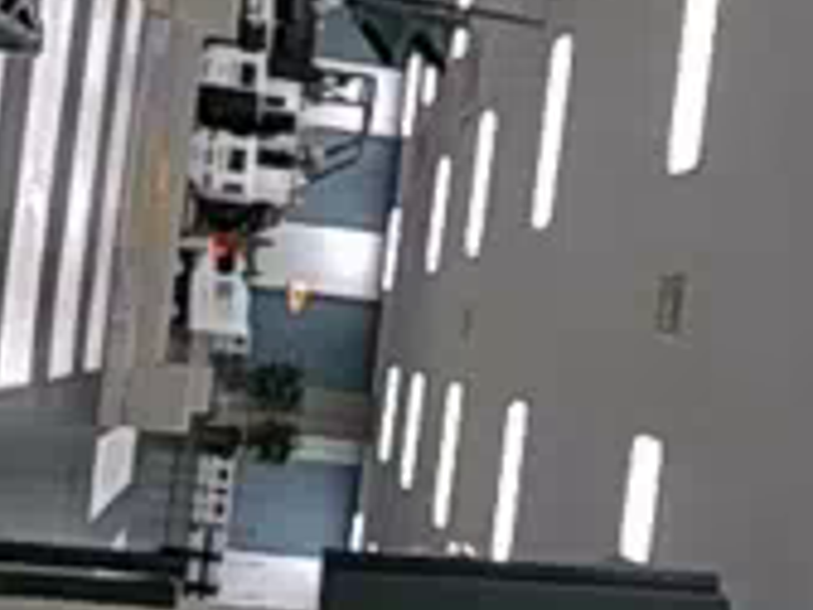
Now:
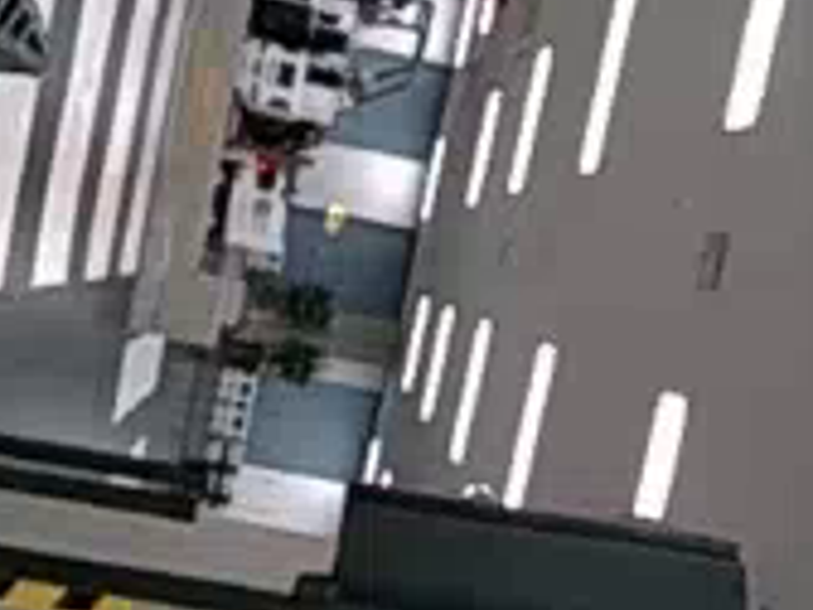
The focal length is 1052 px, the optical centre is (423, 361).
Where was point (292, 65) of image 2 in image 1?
[243, 149]
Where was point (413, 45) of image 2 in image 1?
[360, 121]
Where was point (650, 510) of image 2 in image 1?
[634, 555]
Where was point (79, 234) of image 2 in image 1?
[41, 333]
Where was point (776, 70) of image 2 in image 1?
[711, 111]
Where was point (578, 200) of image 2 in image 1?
[533, 256]
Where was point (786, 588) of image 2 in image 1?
out of view
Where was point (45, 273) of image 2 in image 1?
[8, 374]
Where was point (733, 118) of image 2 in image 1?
[675, 162]
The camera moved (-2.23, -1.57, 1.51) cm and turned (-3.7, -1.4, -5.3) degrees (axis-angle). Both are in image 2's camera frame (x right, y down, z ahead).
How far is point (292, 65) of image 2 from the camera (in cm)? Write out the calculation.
Match in image 1: (243, 149)
Lens distortion: small
Without the rotation = (243, 149) rotated by (3.7, 1.4, 5.3) degrees = (290, 63)
Parallax in x = 290 - 292 = -2 px, too small to triangulate
Estimated depth ≈ 837.7 cm
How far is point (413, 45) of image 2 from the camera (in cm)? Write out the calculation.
Match in image 1: (360, 121)
Lens distortion: small
Without the rotation = (360, 121) rotated by (3.7, 1.4, 5.3) degrees = (411, 45)
Parallax in x = 411 - 413 = -2 px, too small to triangulate
Estimated depth ≈ 1052.7 cm
